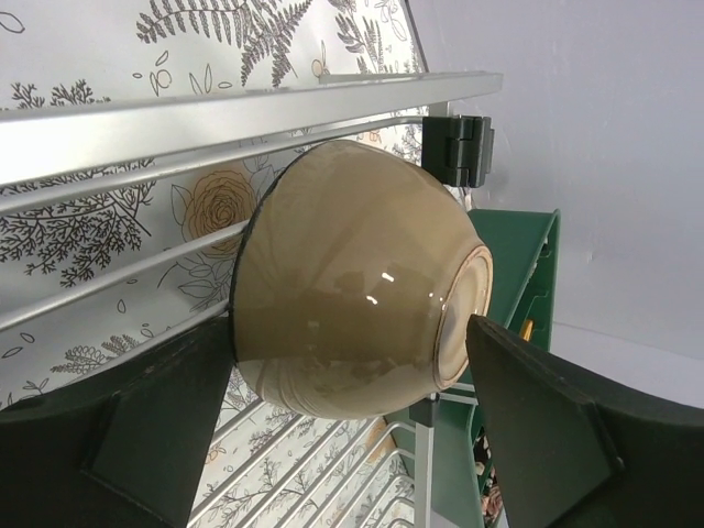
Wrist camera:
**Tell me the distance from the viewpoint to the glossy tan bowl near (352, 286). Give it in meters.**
It's roughly 0.121 meters from the lens.

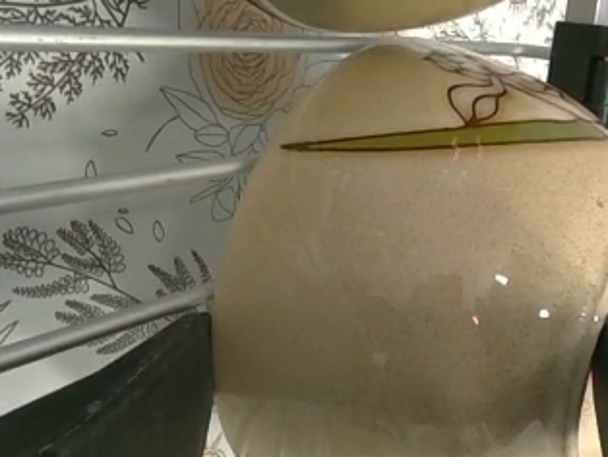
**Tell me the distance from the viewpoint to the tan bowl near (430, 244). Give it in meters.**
It's roughly 0.122 meters from the lens.

